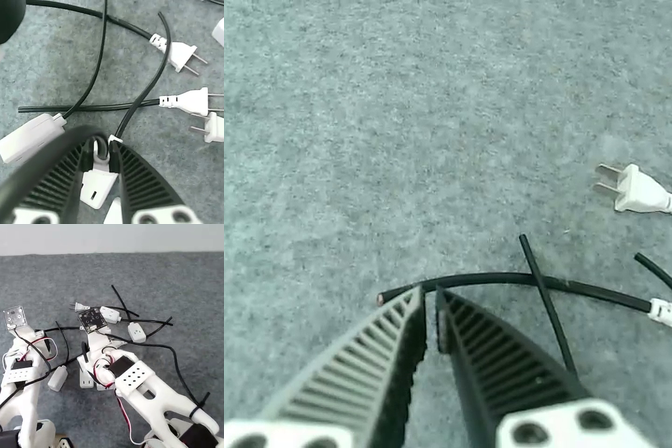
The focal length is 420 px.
How far off is the spot at pixel (389, 272) from whoever took this picture? Round it. 19 cm.
Compare the depth of the spot at pixel (230, 291) and the spot at pixel (278, 431). Which is farther? The spot at pixel (230, 291).
what depth is the spot at pixel (661, 291) at
Round it. 19 cm.
How far does the camera sit from the spot at pixel (449, 105)? Round it. 24 cm.
I need to know which is nearer the camera, the spot at pixel (396, 328) or the spot at pixel (275, 246). The spot at pixel (396, 328).
